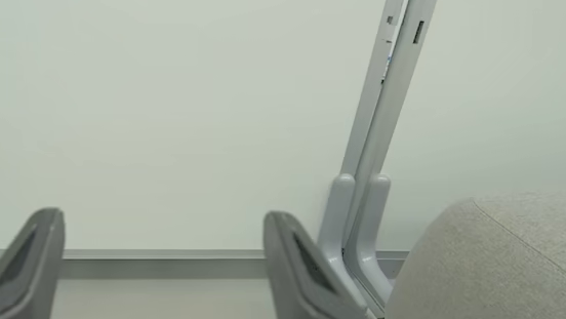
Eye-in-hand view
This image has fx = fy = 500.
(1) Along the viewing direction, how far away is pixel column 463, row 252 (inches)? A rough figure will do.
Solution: It's 26 inches away.
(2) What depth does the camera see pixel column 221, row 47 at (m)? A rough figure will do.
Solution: I'd say 0.76 metres.
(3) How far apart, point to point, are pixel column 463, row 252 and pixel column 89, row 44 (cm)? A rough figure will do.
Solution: That's roughly 55 centimetres.
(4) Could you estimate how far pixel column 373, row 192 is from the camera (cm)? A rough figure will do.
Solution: It's 94 centimetres away.
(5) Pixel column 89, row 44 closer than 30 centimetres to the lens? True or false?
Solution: false
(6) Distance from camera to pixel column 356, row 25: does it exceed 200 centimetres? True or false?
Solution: false
